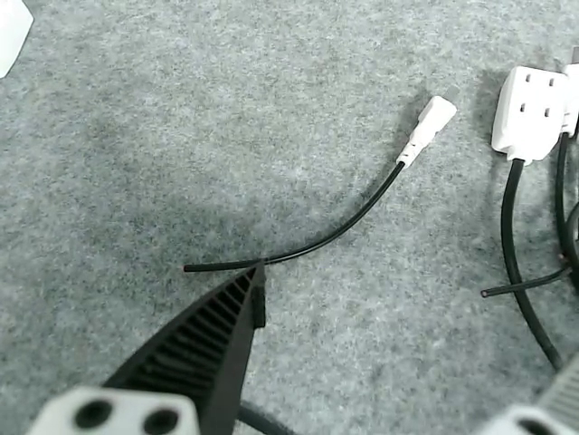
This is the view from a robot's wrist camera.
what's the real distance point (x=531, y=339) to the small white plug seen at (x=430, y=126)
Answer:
11.3cm
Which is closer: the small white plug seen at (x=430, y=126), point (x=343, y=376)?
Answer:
point (x=343, y=376)
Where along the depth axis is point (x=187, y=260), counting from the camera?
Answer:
19.6cm
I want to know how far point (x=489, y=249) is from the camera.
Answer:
20.5cm
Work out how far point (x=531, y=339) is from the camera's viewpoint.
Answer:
18.9cm
